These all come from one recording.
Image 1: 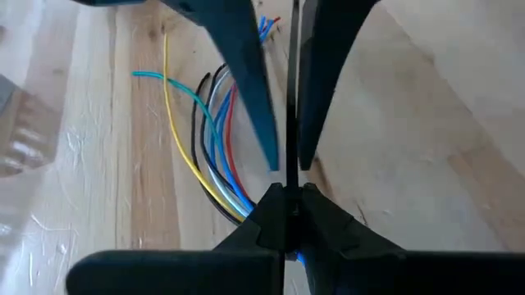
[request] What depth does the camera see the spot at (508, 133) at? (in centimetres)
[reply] It's about 14.8 centimeters away.
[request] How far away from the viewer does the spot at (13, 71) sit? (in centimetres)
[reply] Close to 25.9 centimeters.
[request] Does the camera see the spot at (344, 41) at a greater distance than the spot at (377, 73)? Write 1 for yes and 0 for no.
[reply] 0
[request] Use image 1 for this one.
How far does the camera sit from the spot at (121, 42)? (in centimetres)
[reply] 25.1 centimeters, roughly.
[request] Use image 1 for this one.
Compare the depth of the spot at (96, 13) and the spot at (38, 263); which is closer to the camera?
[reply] Pretty sure it's the spot at (38, 263).
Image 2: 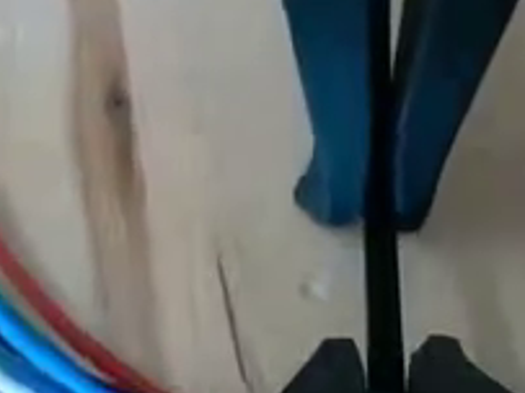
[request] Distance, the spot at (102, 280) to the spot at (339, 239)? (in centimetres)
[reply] It comes to 4.3 centimeters.
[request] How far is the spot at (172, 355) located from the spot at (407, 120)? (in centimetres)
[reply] 5.8 centimeters or so.
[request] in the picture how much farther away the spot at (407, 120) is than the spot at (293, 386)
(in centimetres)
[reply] About 2.1 centimeters.
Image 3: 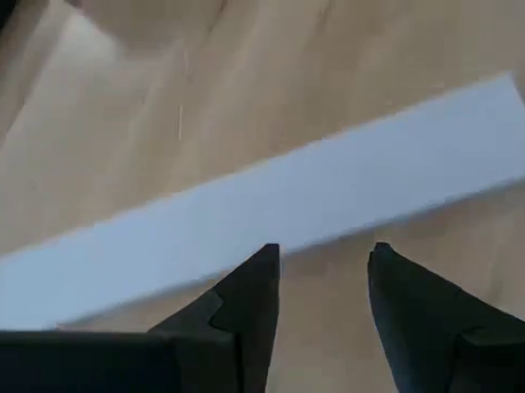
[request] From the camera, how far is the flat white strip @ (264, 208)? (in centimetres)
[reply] Estimated at 19.2 centimeters.
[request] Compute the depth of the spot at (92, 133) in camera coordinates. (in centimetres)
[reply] About 24.2 centimeters from the camera.
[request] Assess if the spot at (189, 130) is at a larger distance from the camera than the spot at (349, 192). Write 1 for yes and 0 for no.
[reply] 1
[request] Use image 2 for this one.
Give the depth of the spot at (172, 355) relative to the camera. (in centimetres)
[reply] It's 13.9 centimeters away.
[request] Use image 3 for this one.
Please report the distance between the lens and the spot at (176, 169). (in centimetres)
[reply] Around 21.9 centimeters.
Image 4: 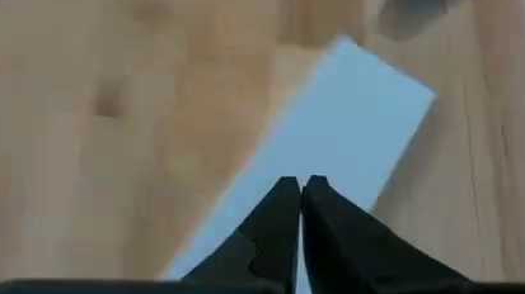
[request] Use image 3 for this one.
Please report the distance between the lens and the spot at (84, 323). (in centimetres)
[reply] It's about 21.5 centimeters away.
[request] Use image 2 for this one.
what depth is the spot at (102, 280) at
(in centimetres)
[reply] Its depth is about 14.9 centimeters.
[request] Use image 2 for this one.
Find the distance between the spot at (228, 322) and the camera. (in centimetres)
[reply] 14.1 centimeters.
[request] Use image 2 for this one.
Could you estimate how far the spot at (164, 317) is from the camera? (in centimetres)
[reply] It's about 14.4 centimeters away.
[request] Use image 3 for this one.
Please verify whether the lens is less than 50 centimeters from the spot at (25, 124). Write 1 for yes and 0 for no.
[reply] 1
